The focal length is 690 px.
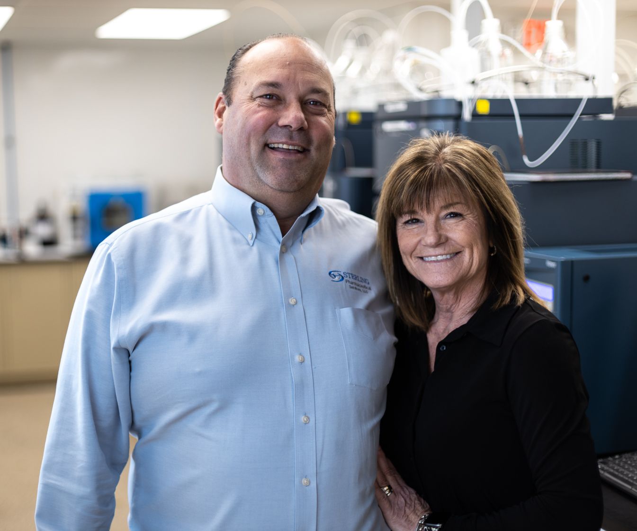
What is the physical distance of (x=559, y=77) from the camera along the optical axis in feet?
7.61

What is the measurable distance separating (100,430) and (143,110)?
670 cm

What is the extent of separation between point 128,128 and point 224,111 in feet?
20.9

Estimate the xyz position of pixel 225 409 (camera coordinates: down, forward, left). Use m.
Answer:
(0.26, 1.25, 0.17)

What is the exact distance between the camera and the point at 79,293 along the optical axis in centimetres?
128

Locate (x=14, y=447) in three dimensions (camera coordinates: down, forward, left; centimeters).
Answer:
(107, 405, 179)

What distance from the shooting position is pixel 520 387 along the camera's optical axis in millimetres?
1206

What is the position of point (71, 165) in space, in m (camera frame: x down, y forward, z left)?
(-1.06, 7.27, 2.62)

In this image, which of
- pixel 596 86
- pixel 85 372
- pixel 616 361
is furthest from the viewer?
pixel 596 86

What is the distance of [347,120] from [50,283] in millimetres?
2494

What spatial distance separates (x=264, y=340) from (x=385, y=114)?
163 centimetres

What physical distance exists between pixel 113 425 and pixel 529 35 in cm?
202

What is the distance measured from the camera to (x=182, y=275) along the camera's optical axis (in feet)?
4.26

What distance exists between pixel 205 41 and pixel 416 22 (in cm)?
235

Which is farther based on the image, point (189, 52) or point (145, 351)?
point (189, 52)

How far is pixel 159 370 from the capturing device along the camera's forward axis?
4.11ft

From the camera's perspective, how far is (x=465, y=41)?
8.37 feet

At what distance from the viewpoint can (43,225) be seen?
5465mm

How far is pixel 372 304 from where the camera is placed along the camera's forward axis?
149 cm

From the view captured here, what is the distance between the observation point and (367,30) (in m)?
5.55

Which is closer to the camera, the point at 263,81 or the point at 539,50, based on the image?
the point at 263,81

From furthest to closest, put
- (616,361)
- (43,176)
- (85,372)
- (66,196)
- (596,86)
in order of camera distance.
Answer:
(43,176) > (66,196) > (596,86) > (616,361) > (85,372)

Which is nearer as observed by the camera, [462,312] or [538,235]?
[462,312]
